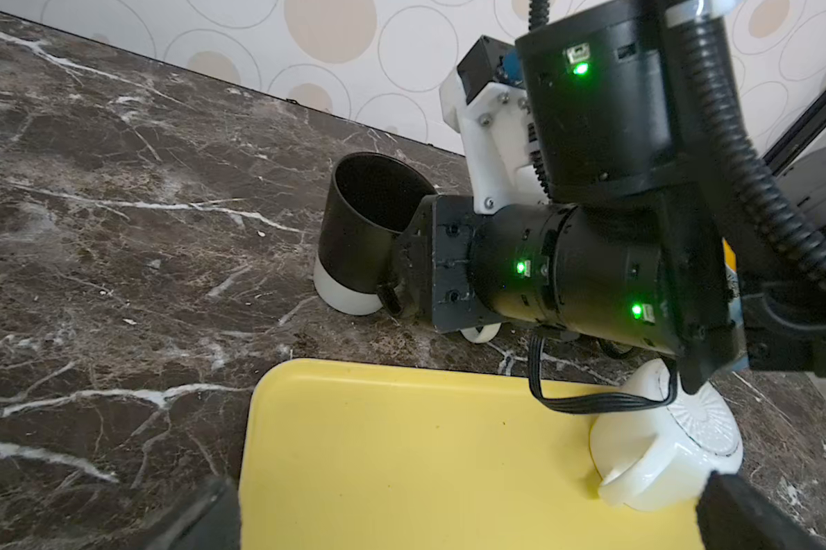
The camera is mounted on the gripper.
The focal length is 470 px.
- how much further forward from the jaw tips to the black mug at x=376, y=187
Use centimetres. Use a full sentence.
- To be level with the black mug at x=376, y=187, the gripper must still advance 31.0 centimeters.
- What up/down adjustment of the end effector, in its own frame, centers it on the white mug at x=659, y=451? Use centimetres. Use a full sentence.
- The TCP, moving up or down in the gripper's frame to center on the white mug at x=659, y=451, needs to go 17.8 centimeters down.
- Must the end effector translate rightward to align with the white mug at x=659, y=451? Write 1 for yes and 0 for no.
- 1
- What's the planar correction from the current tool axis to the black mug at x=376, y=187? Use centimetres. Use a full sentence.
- The in-plane displacement from the gripper axis to the black mug at x=376, y=187 amounts to 7.5 centimeters to the left and 5.0 centimeters down.
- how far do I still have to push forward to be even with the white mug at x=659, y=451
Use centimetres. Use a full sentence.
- The along-axis distance from the fingertips to the white mug at x=659, y=451 works out to 16.5 centimeters.
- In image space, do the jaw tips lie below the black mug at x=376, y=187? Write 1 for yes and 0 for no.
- 1.
